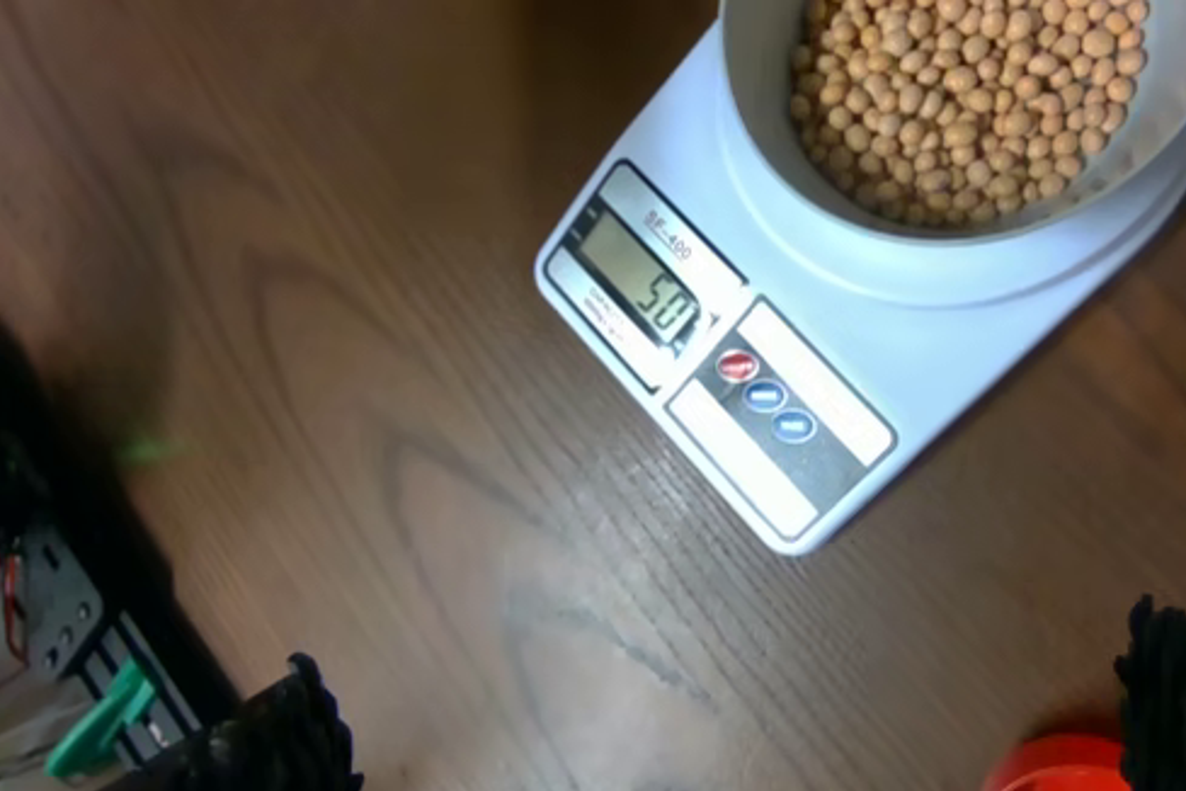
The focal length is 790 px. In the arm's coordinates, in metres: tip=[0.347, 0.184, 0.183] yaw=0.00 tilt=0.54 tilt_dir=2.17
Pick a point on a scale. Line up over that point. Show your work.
Scale: pixel (801, 336)
Where the gripper would land: (885, 540)
Gap right in the image ≈ -0.025 m
Gap up in the image ≈ 0.069 m
Image right, in the arm's axes = (cos(yaw), sin(yaw)) = (cos(0.00), sin(0.00)) = (1.000, 0.000)
Image up, in the arm's axes = (-sin(yaw), cos(yaw)) = (0.000, 1.000)
Move = gap right × image right + gap up × image up = -0.025 × (1.000, 0.000) + 0.069 × (0.000, 1.000) = (-0.025, 0.069) m
Target = tip + move = (0.347, 0.184) + (-0.025, 0.069) = (0.322, 0.253) m
Distance to move = √((-0.025)² + 0.069²) = 0.073 m
Lined up before the move (within 0.02 m)? 0.073 ≥ 0.02, so no
